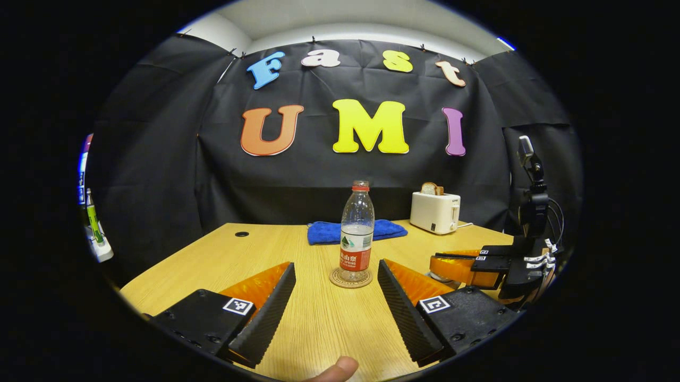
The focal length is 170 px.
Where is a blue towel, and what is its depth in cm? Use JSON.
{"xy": [324, 231], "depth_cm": 54.9}
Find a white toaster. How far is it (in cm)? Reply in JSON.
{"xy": [435, 208], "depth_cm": 53.1}
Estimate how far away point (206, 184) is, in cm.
59.1
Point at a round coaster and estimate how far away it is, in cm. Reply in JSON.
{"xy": [333, 276], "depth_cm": 30.1}
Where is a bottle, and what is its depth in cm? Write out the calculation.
Position in the image: (357, 223)
Endpoints: (341, 230), (373, 232)
Span in the image = √((373 − 341)² + (232 − 230)²) = 32 px
Real span ≈ 5.5 cm
Depth = focal length × real span / span in the image = 170 × 5.5 / 32 = 29.2 cm
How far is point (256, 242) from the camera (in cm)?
45.3
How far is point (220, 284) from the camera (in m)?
0.21
